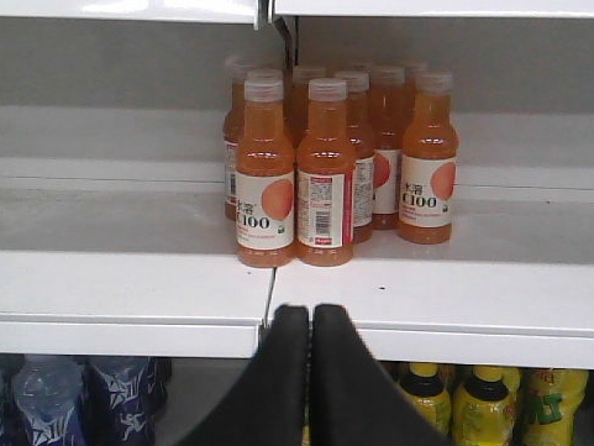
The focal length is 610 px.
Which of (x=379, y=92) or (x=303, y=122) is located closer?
(x=303, y=122)

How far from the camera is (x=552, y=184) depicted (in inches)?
33.32

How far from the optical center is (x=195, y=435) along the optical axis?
0.075 meters

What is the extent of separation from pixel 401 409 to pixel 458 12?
410 mm

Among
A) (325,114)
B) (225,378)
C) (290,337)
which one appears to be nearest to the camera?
(290,337)

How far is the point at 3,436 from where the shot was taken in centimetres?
72.3

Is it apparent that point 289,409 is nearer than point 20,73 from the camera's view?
Yes

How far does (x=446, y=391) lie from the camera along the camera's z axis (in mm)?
677

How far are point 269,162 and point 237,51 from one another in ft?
0.850

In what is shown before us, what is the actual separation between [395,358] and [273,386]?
1.623ft

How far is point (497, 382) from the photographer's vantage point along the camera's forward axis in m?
0.664

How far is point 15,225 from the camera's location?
0.763 meters

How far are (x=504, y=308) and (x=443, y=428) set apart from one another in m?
0.178

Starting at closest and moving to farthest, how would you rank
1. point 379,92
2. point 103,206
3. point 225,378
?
point 379,92, point 103,206, point 225,378

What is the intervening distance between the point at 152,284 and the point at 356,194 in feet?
0.798

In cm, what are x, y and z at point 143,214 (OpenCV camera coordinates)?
(-19.8, -1.1, 79.5)

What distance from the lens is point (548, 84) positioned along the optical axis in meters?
0.799

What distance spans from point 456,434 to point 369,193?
285 millimetres

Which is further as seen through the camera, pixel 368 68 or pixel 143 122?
pixel 143 122

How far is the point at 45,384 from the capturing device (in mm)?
681

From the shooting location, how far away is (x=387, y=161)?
2.361ft

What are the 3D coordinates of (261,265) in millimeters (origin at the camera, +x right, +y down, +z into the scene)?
(-39, 45, 658)

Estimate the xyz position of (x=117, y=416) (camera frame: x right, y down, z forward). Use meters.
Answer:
(-0.222, 0.240, 0.778)
